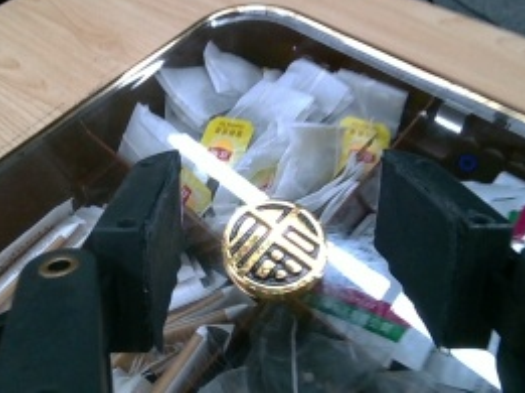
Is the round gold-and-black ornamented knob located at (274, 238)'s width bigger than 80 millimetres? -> no
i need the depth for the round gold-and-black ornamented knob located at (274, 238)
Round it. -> ~14 centimetres
